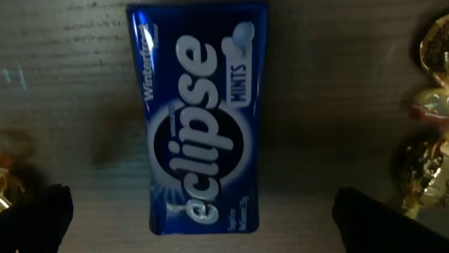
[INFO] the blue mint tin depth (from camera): 3 in
